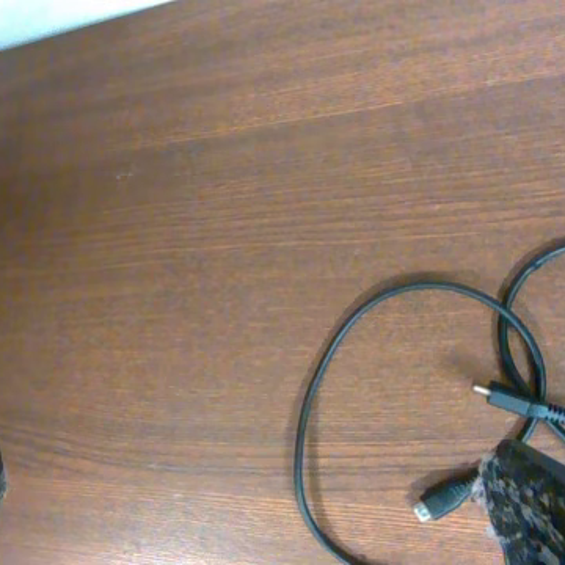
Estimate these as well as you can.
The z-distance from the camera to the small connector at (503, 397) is 11.9 inches.
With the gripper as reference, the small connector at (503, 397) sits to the right.
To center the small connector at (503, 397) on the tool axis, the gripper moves 5.8 inches to the right and 4.8 inches down.
